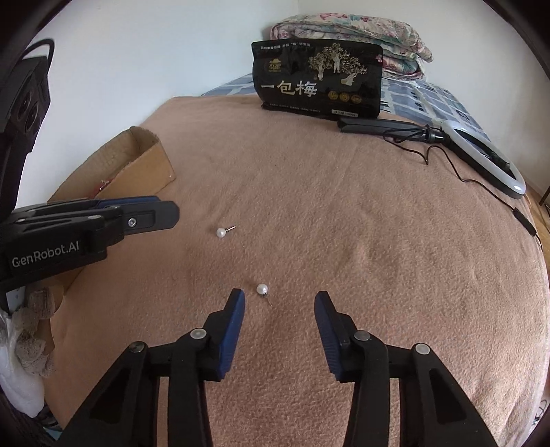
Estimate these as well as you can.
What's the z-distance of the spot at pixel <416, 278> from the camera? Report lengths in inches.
6.0 inches
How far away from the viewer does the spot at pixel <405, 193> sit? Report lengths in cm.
21.1 centimeters
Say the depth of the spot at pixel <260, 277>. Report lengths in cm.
16.8 centimeters
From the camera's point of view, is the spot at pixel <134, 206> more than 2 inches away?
yes
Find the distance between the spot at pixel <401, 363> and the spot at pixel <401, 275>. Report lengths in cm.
11.3 centimeters
